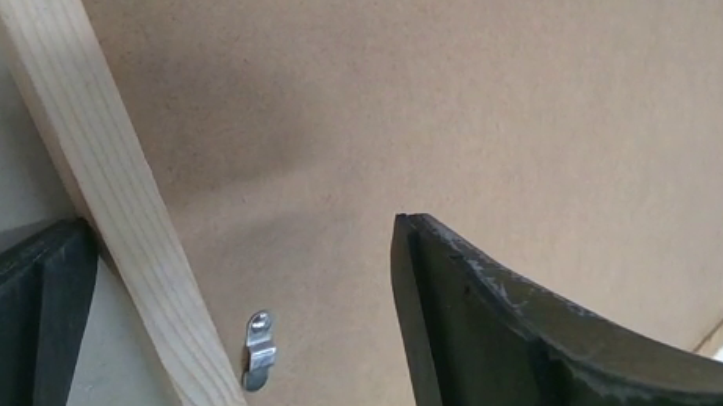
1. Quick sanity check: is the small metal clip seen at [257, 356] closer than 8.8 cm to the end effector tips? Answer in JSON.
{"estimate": true}
